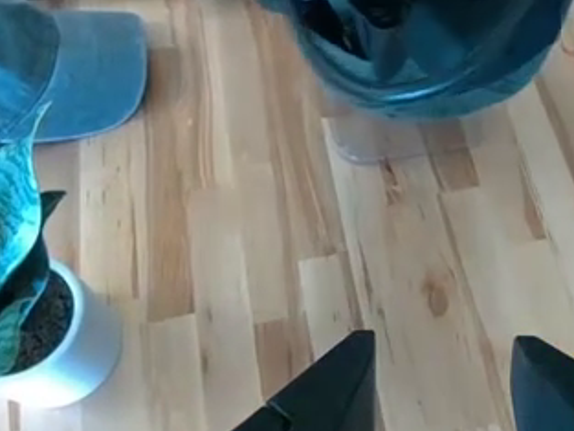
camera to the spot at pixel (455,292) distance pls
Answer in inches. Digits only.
19.1
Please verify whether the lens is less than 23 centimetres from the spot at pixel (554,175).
No
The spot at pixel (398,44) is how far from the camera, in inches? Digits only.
13.1
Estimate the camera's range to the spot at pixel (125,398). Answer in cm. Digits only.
47.8
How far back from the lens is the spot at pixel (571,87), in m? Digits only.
0.577
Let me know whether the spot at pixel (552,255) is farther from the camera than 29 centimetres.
Yes
